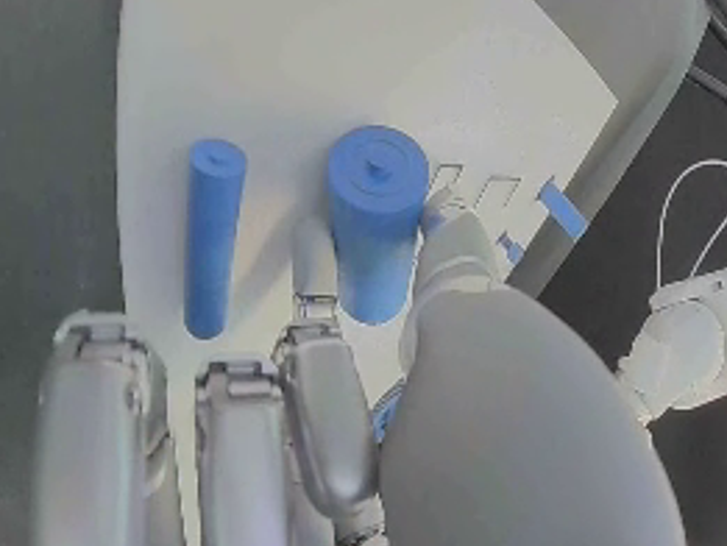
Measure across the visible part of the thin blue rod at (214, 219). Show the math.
Real size ≈ 4.9 cm
Opposite edges: (210, 339), (218, 141)
Size in the image = √((218 - 210)² + (339 - 141)²) = 198 px
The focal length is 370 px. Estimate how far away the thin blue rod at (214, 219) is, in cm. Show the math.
Depth = focal length × real size / size in the image = 370 × 4.9 / 198 = 9.2 cm
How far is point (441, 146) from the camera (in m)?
0.16
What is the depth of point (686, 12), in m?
0.29
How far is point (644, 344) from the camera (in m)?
0.33
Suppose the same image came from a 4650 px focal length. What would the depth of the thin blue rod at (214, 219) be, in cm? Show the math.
Depth = focal length × real size / size in the image = 4650 × 4.9 / 198 = 115.1 cm
